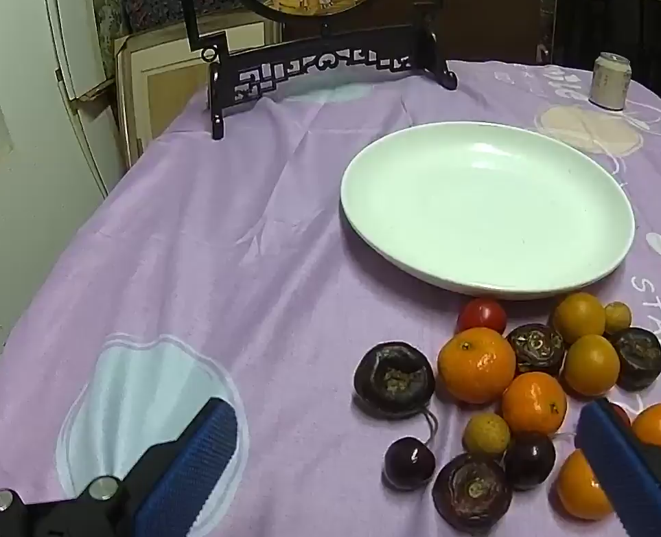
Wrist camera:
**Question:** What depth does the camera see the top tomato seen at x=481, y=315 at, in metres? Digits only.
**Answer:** 0.246

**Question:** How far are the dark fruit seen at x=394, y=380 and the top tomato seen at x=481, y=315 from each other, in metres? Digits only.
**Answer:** 0.070

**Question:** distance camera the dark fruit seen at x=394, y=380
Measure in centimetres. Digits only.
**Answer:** 22.3

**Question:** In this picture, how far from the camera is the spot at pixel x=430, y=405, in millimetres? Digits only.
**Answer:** 231

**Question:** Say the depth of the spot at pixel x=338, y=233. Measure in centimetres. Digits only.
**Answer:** 34.0

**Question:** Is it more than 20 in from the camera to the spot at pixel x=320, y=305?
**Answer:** Nope.

